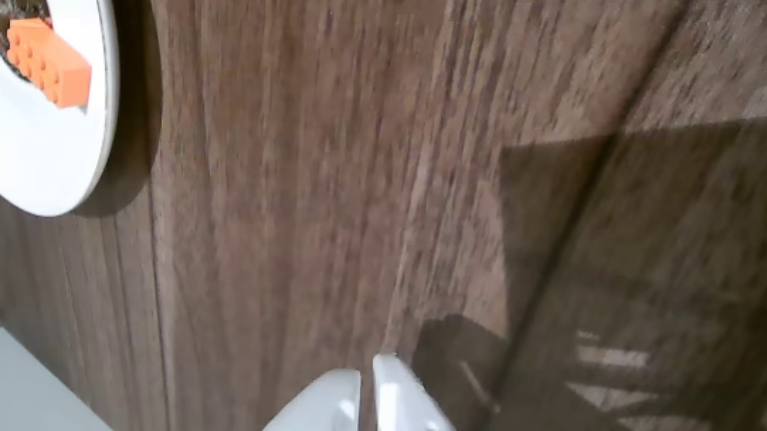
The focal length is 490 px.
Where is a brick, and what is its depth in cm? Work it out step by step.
Location: (48, 64)
Edge pixels: (11, 24), (87, 100)
Apparent span = √((87 − 11)² + (100 − 24)²) = 107 px
Real span ≈ 4.1 cm
Depth = focal length × real span / apparent span = 490 × 4.1 / 107 = 18.8 cm
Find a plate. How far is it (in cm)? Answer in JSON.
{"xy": [34, 153], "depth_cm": 22.8}
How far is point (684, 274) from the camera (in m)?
0.101
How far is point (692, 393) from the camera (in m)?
0.106
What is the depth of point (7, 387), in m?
0.369
